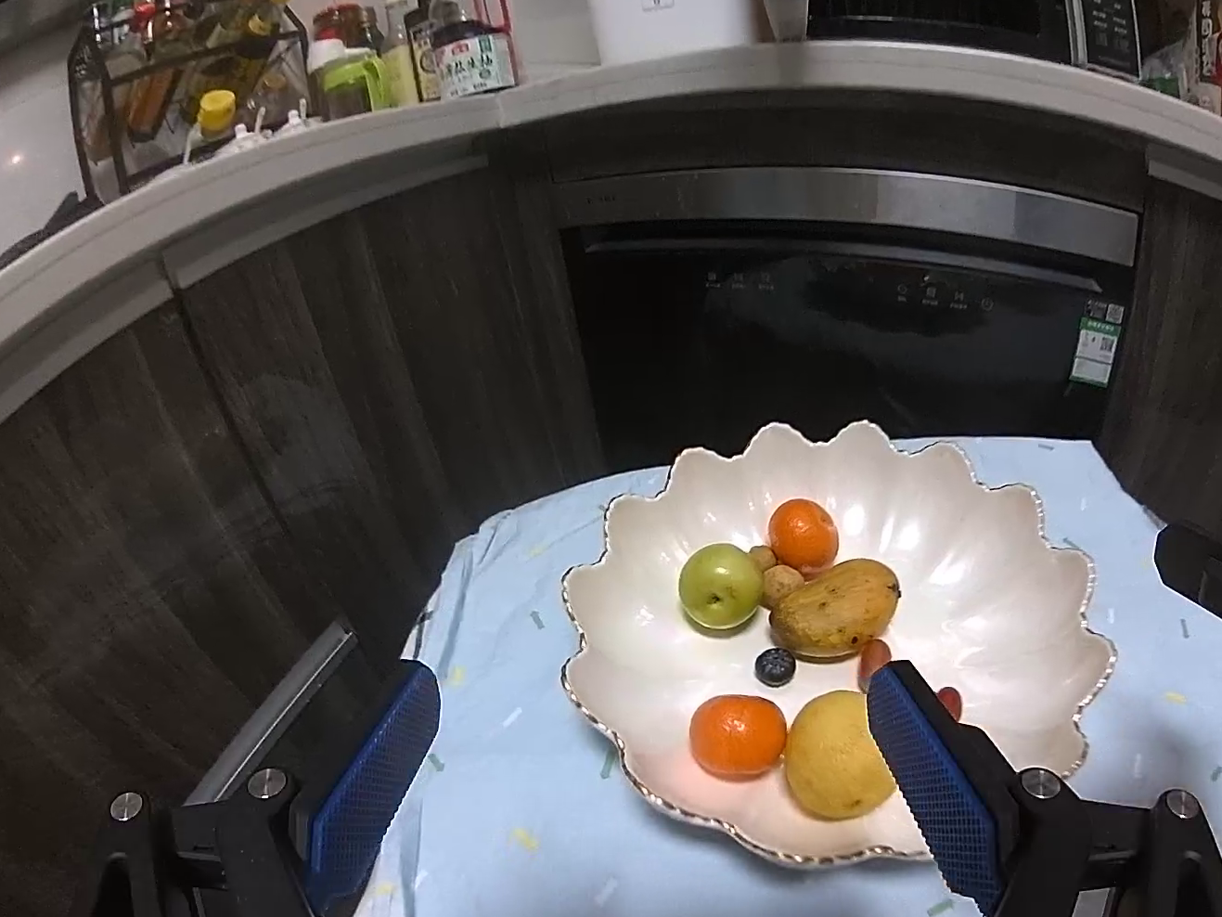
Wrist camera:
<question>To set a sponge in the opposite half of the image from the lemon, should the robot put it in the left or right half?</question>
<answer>Left</answer>
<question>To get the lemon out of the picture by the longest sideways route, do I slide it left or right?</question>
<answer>Left</answer>
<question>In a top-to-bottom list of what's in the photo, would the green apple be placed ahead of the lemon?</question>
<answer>Yes</answer>
